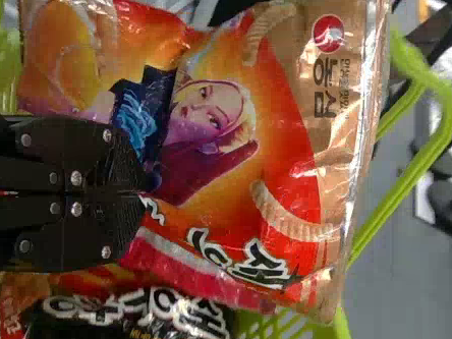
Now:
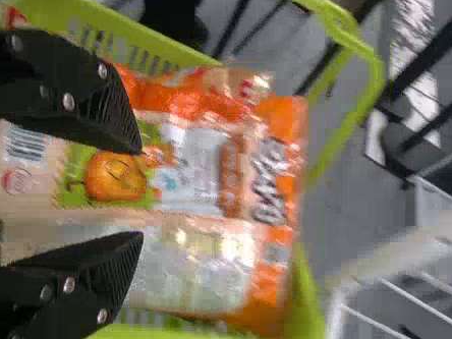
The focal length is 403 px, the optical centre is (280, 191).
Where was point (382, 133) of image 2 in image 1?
[429, 192]
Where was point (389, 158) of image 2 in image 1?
[440, 217]
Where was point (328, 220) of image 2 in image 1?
[383, 284]
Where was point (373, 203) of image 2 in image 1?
[428, 264]
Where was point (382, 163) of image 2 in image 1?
[432, 222]
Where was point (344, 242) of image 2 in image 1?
[402, 308]
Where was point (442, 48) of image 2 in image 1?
out of view
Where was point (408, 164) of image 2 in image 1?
out of view
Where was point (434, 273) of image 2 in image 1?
out of view
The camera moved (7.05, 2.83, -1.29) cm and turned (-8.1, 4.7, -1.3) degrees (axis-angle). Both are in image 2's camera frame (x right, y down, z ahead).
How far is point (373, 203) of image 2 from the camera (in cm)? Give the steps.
Match in image 1: (428, 264)
Lens distortion: small
Corrected for the turn = (428, 264) rotated by (8.1, -4.7, 1.3) degrees = (389, 208)
Shift in x = 389 - 373 = 16 px
Pixels from centre = 389 - 280 = 109 px
Depth = (focal length * move right - pixels from centre * move ahead) / shift = (403 * 7.05 - 109 * (-1.29)) / 16 = (2841.15 - (-140.61)) / 16 = 2981.76 / 16 = 186.4 cm
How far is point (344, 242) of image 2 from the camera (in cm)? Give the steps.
Match in image 1: (402, 308)
Lens distortion: small
Corrected for the turn = (402, 308) rotated by (8.1, -4.7, 1.3) degrees = (362, 249)
Shift in x = 362 - 344 = 18 px
Pixels from centre = 362 - 280 = 82 px
Depth = (focal length * move right - pixels from centre * move ahead) / shift = (403 * 7.05 - 82 * (-1.29)) / 18 = (2841.15 - (-105.78)) / 18 = 2946.93 / 18 = 163.7 cm
